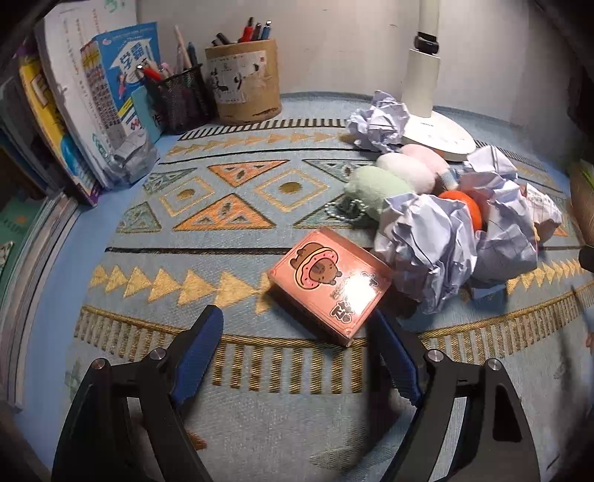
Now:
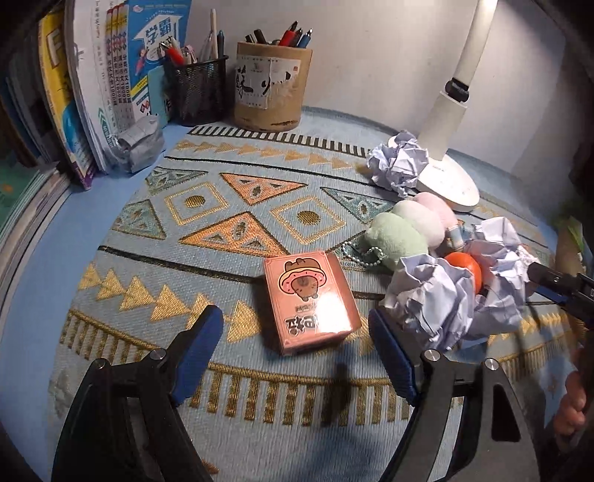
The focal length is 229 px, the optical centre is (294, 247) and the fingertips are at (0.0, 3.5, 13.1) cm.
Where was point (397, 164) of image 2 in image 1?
[374, 121]
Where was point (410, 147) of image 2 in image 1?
[386, 104]
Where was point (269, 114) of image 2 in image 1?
[249, 106]
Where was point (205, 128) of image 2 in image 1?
[194, 132]
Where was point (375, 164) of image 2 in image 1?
[355, 129]
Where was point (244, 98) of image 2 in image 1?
[222, 97]
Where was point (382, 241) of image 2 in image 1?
[362, 193]
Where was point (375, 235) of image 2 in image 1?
[353, 188]
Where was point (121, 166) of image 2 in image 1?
[122, 180]
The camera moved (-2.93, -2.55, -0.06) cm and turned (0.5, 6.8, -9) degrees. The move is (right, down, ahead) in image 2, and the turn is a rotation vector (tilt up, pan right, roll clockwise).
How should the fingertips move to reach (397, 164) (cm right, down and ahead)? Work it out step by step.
Match in image 1: (374, 121)
Lens distortion: significant, but it mostly cancels in the depth
With the camera's turn undone = (374, 121) rotated by (-0.5, -6.8, 9) degrees = (362, 140)
Shift in x = 362 - 397 = -35 px
Pixels from centre = 362 - 294 = 68 px
Depth = (focal length * move right - pixels from centre * move ahead) / shift = (229 * (-2.93) - 68 * (-0.06)) / (-35) = (-670.97 - (-4.08)) / (-35) = -666.89 / (-35) = 19.1 cm
Right of the camera: about 9.8 cm
Down from the camera: about -7.9 cm
Offset = (right, down, depth) - fingertips = (9.8, -7.9, 19.1) - (0.0, 3.5, 13.1) = (9.8, -11.4, 6.0) cm
Would the fingertips close on that exact spot? no
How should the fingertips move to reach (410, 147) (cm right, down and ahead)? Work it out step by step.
Match in image 1: (386, 104)
Lens distortion: too large to triangulate
Estimated depth: about 20.8 cm
Right of the camera: about 12.6 cm
Down from the camera: about -11.0 cm
Offset = (right, down, depth) - fingertips = (12.6, -11.0, 20.8) - (0.0, 3.5, 13.1) = (12.6, -14.5, 7.7) cm
Would the fingertips close on that exact spot? no
